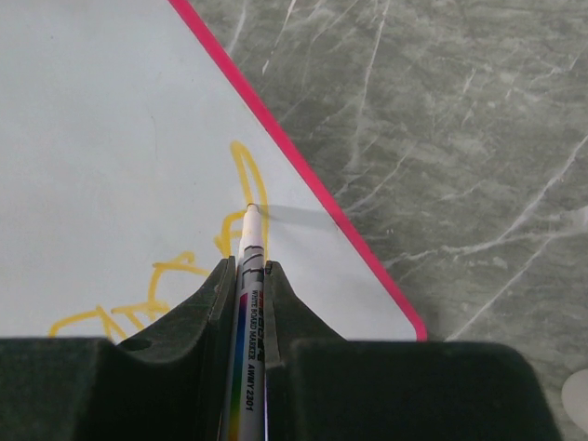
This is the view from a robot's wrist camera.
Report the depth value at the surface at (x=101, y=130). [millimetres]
163 millimetres

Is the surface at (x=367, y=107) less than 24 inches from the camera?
yep

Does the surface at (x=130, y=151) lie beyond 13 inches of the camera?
nope

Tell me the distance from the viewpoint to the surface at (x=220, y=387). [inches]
3.6 inches

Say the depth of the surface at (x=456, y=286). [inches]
10.2 inches

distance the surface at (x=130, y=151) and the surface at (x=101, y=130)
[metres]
0.014 metres

